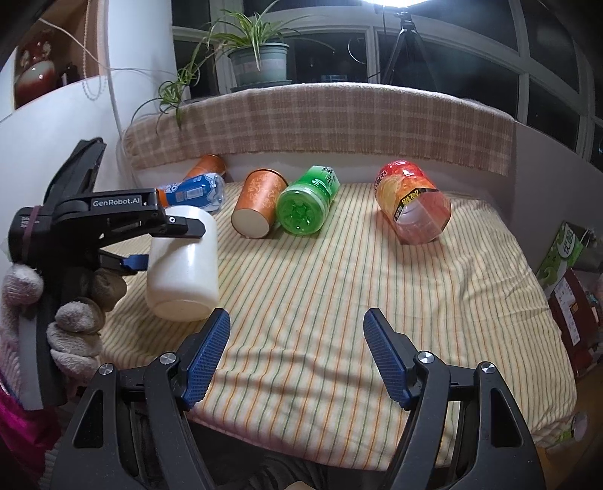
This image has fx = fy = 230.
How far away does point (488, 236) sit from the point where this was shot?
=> 26.1 centimeters.
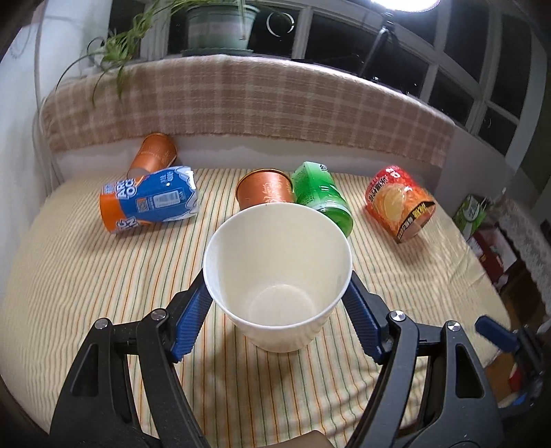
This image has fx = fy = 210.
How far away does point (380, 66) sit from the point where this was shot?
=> 86.9 centimeters.
